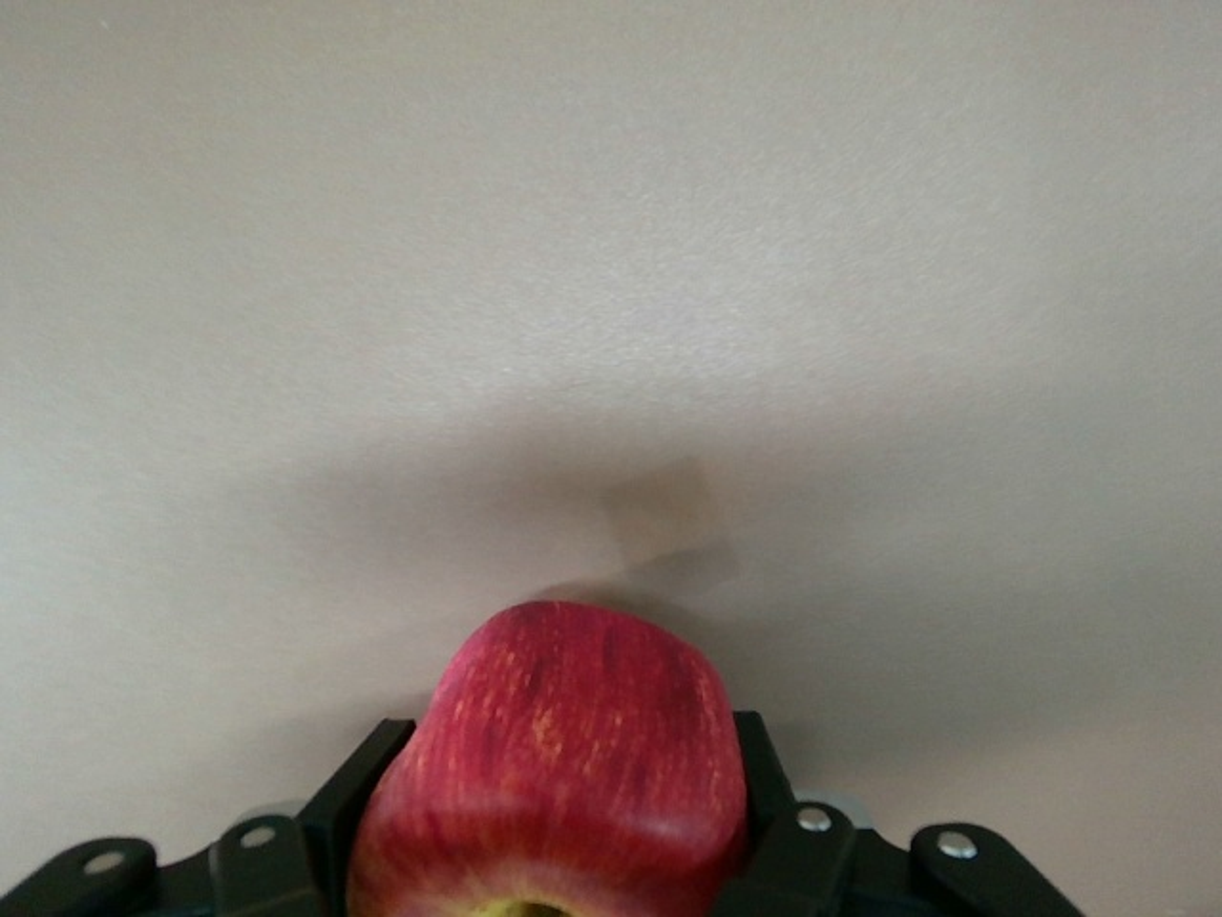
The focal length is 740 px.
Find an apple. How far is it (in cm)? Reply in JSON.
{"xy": [566, 782], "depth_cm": 10.0}
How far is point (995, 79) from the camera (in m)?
0.15
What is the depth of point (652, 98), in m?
0.15
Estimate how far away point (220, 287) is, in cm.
15.3
